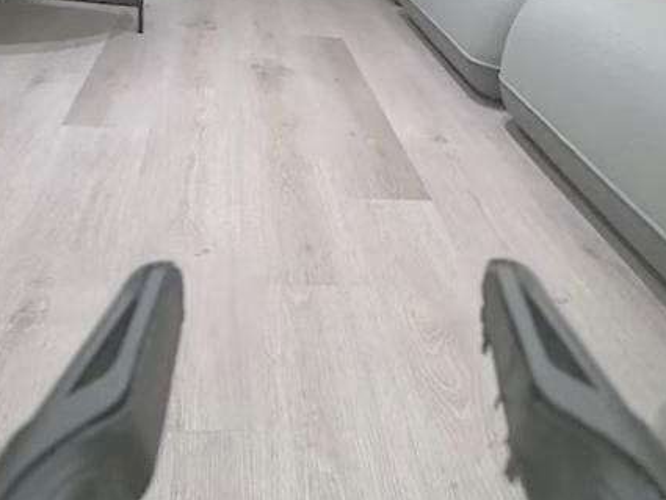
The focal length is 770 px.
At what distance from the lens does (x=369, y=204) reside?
142.6 cm

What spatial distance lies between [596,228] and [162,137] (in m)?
0.903

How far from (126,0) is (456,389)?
1825 mm

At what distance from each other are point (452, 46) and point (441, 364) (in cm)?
138.7

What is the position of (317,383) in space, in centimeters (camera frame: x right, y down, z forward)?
(-2.0, 16.5, 97.5)

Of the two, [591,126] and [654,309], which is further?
[591,126]

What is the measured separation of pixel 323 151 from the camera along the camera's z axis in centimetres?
164.4

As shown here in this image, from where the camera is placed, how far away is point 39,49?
2.102 meters

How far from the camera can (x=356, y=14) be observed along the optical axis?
2796 mm

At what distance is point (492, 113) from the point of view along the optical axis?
6.401 feet

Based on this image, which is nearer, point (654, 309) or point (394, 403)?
point (394, 403)

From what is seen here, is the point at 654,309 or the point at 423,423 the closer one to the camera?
the point at 423,423

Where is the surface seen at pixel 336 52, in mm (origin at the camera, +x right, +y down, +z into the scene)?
(7, -615, 2343)

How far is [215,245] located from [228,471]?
1.598 feet

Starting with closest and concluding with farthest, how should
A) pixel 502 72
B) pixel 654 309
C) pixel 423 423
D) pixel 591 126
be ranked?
pixel 423 423 → pixel 654 309 → pixel 591 126 → pixel 502 72

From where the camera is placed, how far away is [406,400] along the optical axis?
3.138 ft

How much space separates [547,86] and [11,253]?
42.37 inches

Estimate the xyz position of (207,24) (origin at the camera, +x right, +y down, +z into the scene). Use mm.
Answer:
(-421, -757, 2525)

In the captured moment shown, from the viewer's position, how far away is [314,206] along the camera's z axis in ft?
4.613

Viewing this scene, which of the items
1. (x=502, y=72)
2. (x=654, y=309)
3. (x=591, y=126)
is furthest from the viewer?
(x=502, y=72)

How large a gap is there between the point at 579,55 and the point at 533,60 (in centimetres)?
20.4

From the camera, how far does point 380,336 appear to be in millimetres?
1070

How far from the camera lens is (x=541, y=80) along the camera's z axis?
5.277ft
